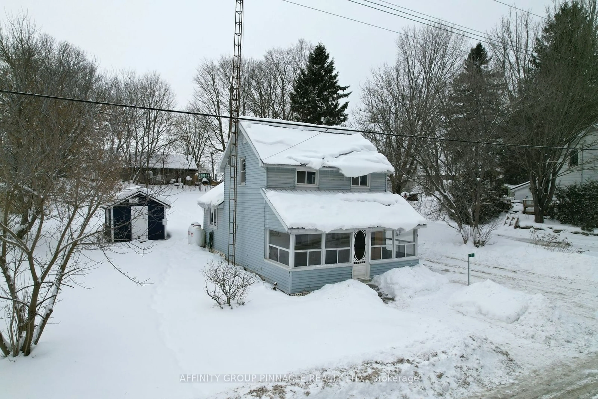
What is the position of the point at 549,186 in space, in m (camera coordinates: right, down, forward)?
(19.72, -1.03, 26.48)

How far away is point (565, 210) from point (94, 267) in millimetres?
29767

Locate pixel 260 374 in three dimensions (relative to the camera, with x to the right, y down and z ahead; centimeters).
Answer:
(-74, 332, 639)

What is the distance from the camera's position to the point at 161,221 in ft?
74.5

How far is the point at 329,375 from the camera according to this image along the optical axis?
640cm

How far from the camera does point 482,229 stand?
22844mm

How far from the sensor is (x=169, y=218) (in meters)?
31.3

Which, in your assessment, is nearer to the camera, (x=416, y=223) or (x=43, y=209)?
(x=43, y=209)

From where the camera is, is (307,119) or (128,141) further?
(307,119)

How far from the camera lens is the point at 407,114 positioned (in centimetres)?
2584

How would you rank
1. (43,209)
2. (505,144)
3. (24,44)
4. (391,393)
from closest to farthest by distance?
(391,393), (43,209), (505,144), (24,44)

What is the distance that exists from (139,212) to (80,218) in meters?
18.9

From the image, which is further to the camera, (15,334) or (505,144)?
(505,144)

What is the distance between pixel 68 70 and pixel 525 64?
3025 cm

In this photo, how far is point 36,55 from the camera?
67.8 feet

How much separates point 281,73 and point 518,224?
29.3 m

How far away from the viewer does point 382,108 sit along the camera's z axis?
87.5 feet

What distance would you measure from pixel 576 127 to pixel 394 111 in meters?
11.6

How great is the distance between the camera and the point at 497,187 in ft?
91.9

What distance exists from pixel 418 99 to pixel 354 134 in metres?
10.6

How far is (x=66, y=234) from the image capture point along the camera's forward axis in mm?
13461

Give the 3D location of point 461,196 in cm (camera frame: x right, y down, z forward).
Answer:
(1094, -21, 2269)

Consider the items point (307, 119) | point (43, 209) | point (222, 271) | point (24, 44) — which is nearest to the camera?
point (43, 209)
